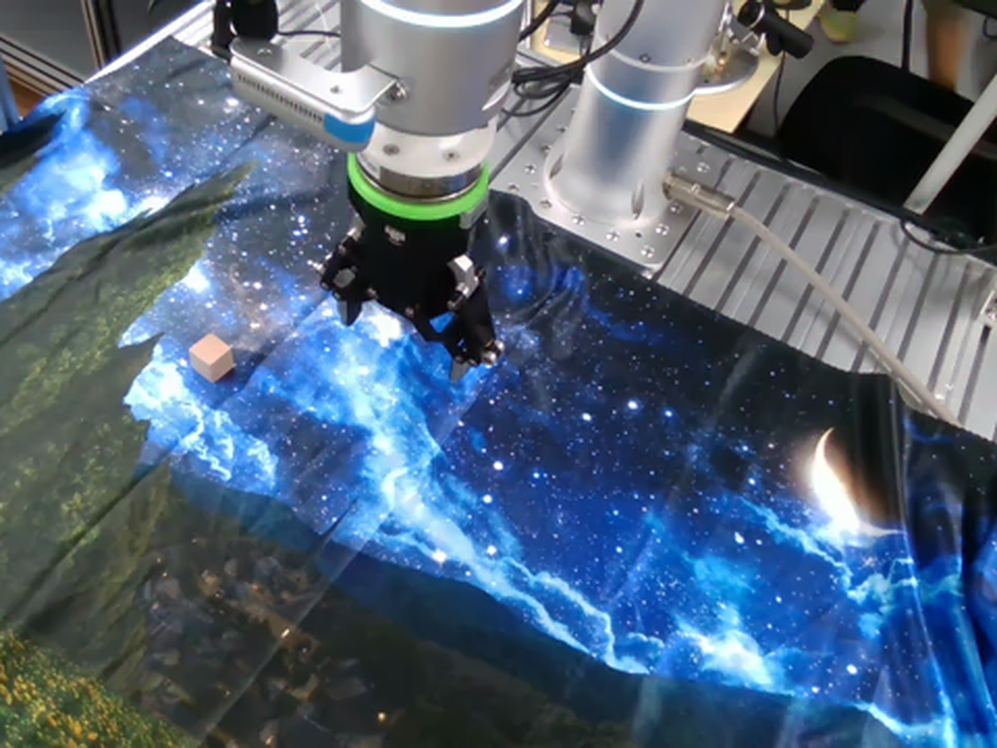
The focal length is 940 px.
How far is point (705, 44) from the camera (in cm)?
97.4
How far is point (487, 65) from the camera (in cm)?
49.6
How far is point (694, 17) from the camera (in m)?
0.94
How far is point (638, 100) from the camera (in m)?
1.01
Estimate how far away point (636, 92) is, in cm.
100.5
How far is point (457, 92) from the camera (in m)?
0.50
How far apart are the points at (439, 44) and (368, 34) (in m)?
0.04
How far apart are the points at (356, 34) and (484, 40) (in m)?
0.07
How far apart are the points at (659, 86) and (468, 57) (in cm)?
56.4
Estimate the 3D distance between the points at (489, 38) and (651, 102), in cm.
57.3
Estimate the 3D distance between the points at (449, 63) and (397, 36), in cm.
3.0
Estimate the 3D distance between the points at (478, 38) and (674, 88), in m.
0.58
